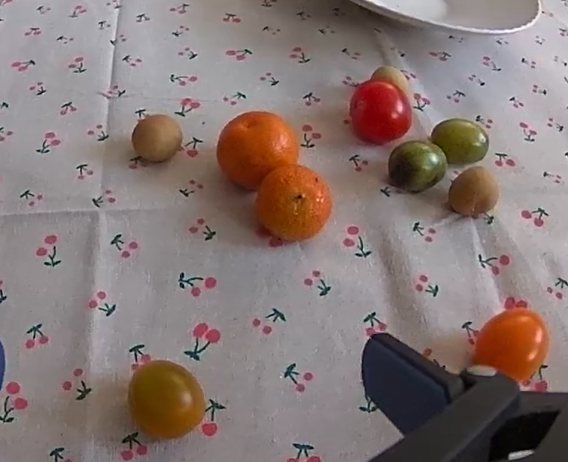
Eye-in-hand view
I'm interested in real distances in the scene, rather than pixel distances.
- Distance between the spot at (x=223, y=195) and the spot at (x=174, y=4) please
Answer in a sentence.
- Taking depth into account, the spot at (x=223, y=195) and the spot at (x=174, y=4) are 0.211 metres apart.
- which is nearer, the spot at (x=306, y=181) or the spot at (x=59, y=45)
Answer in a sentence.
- Comparing the spot at (x=306, y=181) with the spot at (x=59, y=45), the nearer to the camera is the spot at (x=306, y=181).
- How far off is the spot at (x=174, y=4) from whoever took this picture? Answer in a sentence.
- In this image, the depth of the spot at (x=174, y=4) is roughly 0.418 metres.
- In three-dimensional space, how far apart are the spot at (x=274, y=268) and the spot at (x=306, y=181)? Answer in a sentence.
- Between the spot at (x=274, y=268) and the spot at (x=306, y=181), the distance is 0.044 metres.
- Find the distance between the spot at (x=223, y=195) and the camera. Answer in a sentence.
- The range from the camera to the spot at (x=223, y=195) is 0.296 metres.
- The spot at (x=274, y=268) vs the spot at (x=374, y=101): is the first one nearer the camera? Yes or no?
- Yes
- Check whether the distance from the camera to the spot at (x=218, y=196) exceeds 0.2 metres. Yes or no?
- Yes
